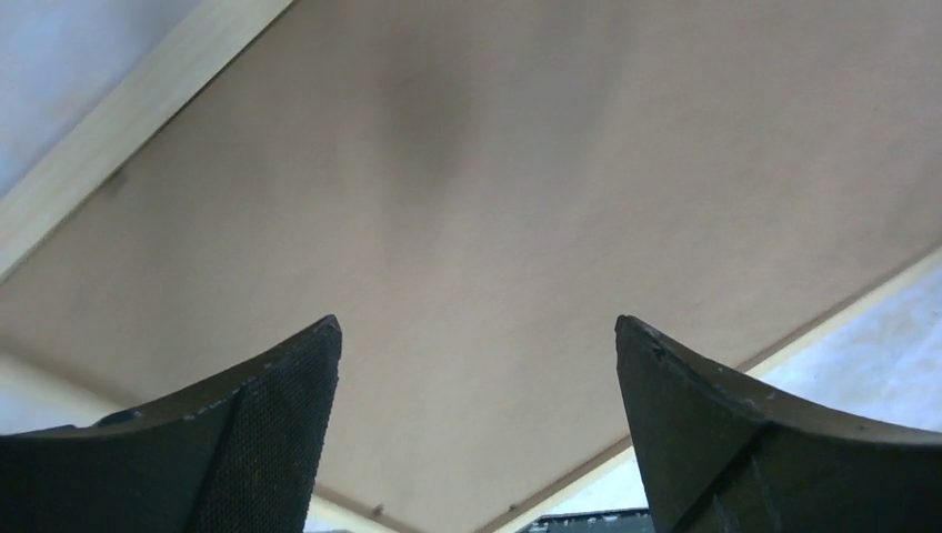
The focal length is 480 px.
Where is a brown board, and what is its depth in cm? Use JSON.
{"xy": [475, 174], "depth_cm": 20.1}
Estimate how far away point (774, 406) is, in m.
0.079
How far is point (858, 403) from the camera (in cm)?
39.4
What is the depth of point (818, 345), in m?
0.333
